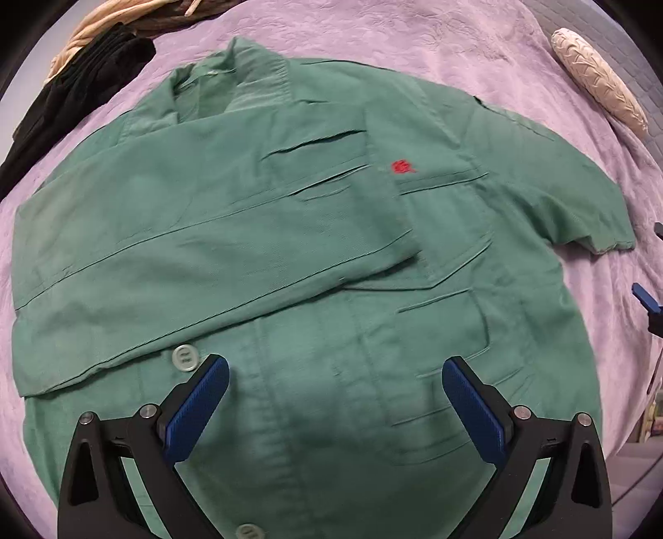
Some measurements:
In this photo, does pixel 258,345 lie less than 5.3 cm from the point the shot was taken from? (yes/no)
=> No.
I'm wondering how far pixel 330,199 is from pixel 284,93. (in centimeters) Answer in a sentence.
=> Taking depth into account, pixel 284,93 and pixel 330,199 are 11.9 cm apart.
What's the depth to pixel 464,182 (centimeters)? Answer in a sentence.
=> Along the camera's viewing axis, pixel 464,182 is 16.3 cm out.
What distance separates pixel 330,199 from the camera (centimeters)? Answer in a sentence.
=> Seen from the camera, pixel 330,199 lies at a depth of 14.8 cm.
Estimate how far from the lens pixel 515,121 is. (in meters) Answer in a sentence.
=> The estimated depth of pixel 515,121 from the camera is 0.202 m.
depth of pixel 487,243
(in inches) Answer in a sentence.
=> From the lens, pixel 487,243 is about 6.2 in away.
